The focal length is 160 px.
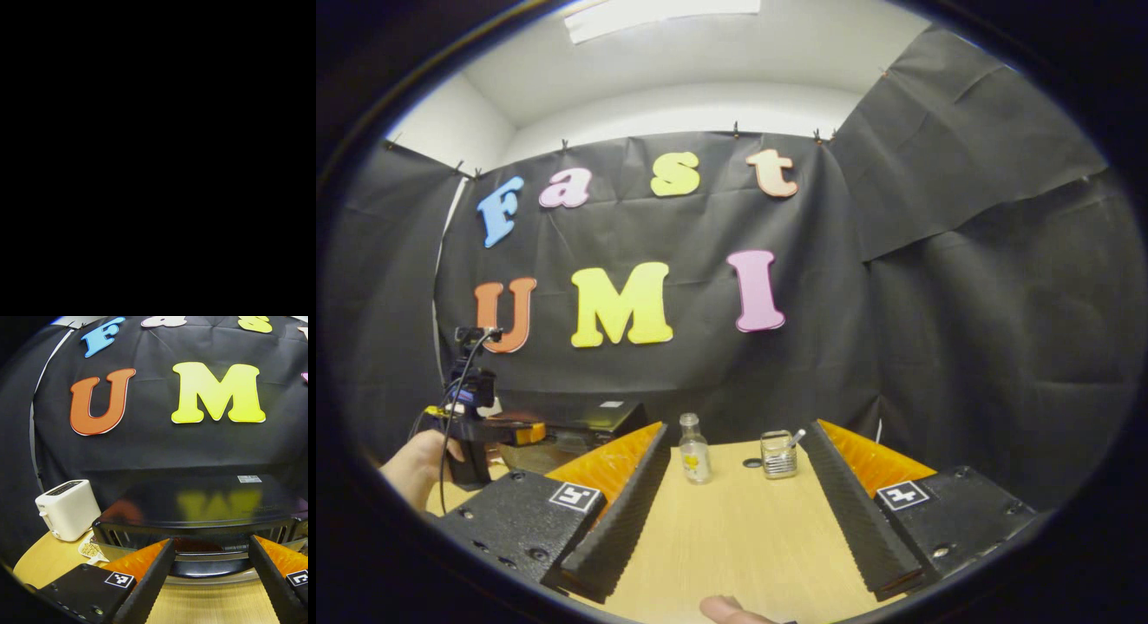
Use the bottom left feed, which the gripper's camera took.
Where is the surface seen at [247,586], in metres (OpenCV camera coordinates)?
(0.144, 0.255, 0.187)

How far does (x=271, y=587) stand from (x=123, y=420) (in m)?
0.581

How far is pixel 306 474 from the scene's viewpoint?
40.4 cm

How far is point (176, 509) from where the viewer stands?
211mm

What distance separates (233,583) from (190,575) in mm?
143

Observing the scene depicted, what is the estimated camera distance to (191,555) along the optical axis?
0.142 metres

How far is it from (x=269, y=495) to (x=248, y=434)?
1.104 feet

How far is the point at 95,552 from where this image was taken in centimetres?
34.6

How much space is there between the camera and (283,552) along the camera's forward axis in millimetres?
76

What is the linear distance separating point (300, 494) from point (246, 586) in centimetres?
49.6

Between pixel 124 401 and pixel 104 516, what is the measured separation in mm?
463

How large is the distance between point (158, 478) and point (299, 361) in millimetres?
846

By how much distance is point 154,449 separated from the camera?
524 millimetres

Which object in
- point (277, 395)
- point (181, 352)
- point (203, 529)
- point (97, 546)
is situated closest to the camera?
point (203, 529)

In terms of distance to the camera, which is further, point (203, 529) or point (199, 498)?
point (199, 498)

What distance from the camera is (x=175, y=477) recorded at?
1.706ft

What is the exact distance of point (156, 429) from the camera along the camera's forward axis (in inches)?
20.21

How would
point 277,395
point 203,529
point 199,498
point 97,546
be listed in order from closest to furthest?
point 203,529 → point 97,546 → point 199,498 → point 277,395

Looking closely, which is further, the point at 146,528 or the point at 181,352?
the point at 181,352

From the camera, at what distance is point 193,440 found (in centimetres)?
49.1

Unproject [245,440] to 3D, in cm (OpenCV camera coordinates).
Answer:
(28.9, -11.4, 44.9)

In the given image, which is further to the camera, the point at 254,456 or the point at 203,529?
the point at 254,456

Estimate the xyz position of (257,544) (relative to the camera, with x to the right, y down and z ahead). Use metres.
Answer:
(0.081, 0.073, 0.100)
